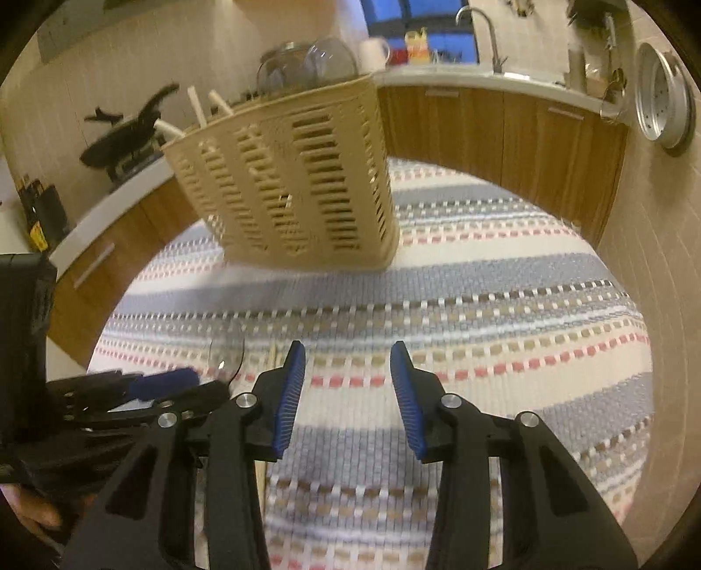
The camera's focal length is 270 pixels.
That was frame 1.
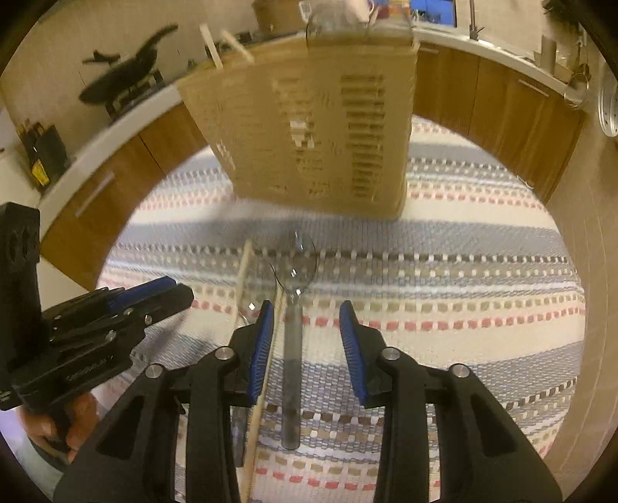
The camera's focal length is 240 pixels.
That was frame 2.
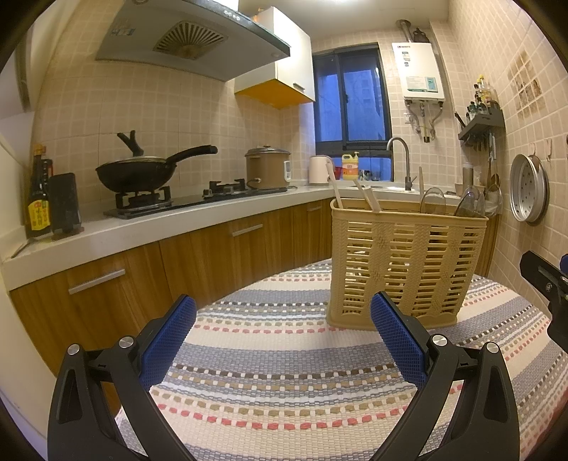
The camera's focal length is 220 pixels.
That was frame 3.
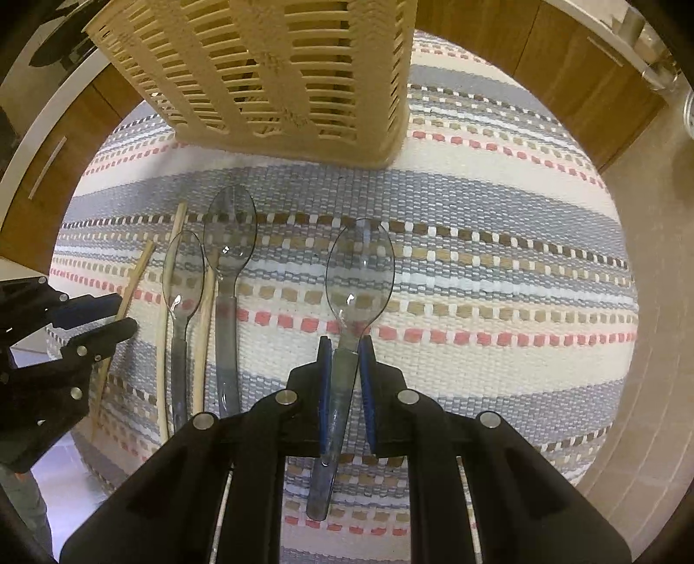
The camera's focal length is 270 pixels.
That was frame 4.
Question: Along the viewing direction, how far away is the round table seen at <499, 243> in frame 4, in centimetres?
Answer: around 13.7 cm

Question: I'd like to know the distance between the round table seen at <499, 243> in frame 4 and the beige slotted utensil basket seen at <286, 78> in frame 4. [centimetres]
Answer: around 14.2 cm

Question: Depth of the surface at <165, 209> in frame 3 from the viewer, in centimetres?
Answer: around 54.3 cm

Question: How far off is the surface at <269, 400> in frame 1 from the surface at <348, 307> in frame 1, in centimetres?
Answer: around 12.9 cm

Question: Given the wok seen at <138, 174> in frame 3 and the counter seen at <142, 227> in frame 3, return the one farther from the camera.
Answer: the wok

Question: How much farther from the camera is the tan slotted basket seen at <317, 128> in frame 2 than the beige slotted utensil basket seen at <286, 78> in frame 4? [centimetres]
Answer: 5.3 cm

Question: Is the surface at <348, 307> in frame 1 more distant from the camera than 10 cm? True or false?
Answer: true

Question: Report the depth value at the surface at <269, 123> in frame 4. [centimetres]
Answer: around 12.8 cm

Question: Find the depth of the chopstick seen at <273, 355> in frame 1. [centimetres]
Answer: around 18.8 cm

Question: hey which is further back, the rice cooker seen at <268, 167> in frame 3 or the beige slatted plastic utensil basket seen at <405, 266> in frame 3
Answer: the rice cooker

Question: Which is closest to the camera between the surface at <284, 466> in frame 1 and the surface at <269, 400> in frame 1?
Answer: the surface at <269, 400> in frame 1

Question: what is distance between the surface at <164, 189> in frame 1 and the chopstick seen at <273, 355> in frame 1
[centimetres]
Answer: around 55.5 cm

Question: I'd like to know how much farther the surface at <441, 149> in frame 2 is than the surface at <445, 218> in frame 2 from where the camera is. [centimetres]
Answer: around 4.7 cm

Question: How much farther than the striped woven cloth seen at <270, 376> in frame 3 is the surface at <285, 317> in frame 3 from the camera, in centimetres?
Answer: around 9.2 cm

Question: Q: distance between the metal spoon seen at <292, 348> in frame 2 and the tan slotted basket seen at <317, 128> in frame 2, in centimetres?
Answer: around 15.5 cm

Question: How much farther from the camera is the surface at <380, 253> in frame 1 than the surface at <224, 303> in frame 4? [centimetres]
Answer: 7.4 cm

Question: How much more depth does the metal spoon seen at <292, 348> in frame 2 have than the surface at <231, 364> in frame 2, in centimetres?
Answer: around 9.0 cm

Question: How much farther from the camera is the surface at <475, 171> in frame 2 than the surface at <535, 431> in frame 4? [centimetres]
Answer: 10.7 cm

